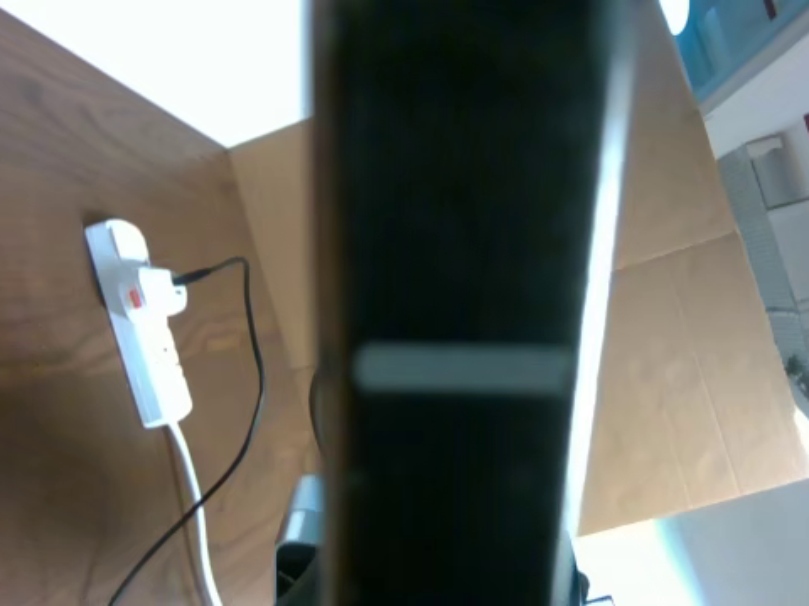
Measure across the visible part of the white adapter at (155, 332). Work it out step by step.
Actual span ≈ 20.5 cm
Edges: (122, 221), (181, 417)
Apparent span = √((181 - 122)² + (417 - 221)²) = 205 px
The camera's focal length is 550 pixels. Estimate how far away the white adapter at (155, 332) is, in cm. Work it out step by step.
Depth = focal length · actual span / apparent span = 550 · 20.5 / 205 = 55.0 cm
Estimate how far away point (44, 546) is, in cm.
38.5
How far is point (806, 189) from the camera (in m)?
2.65
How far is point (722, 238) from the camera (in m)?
0.86
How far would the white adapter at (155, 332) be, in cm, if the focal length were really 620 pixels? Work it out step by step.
Depth = focal length · actual span / apparent span = 620 · 20.5 / 205 = 62.0 cm
